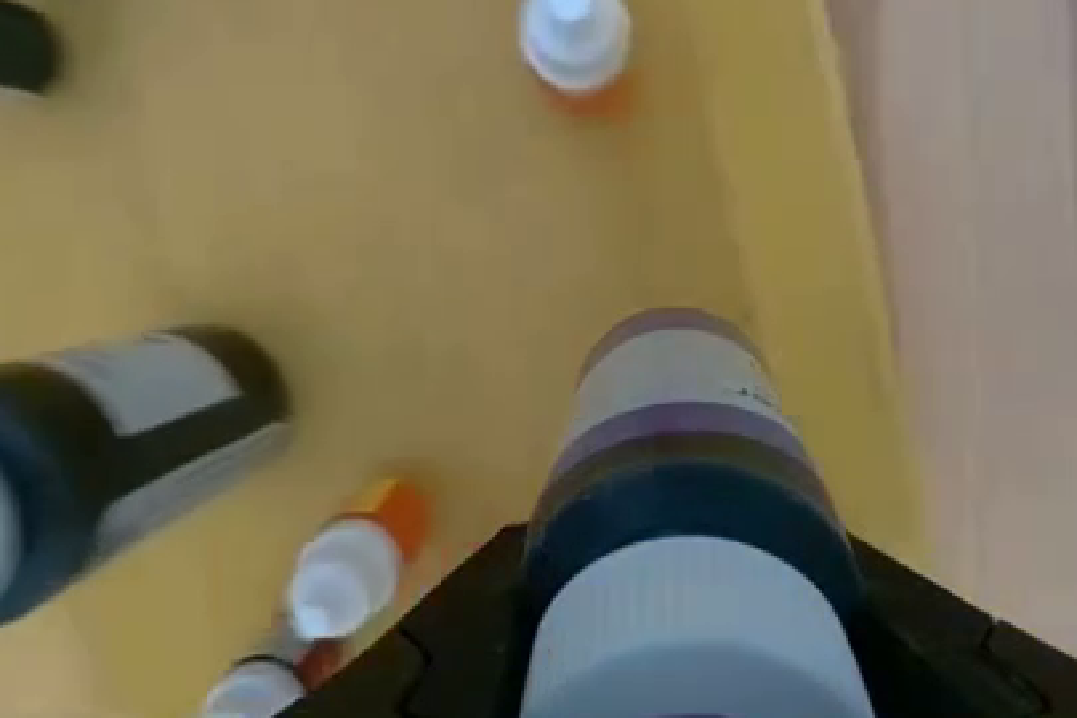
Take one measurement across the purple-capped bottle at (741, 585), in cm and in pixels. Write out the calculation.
Real size: about 3.0 cm
Edges: (525, 585), (860, 585)
Size in the image = 860 - 525 = 335 px
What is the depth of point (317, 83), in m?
0.171
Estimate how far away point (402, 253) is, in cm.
17.7
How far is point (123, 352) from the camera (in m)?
0.136
